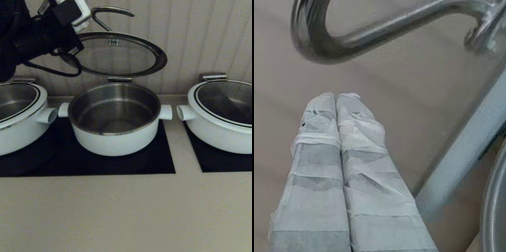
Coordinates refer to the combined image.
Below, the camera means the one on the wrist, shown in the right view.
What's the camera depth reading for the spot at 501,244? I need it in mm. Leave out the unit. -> 373
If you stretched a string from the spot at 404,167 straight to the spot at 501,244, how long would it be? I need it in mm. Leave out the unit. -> 133
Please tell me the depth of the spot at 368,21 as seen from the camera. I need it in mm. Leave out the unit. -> 383
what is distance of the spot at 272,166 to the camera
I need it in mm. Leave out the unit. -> 387
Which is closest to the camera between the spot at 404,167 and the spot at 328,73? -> spot at 328,73
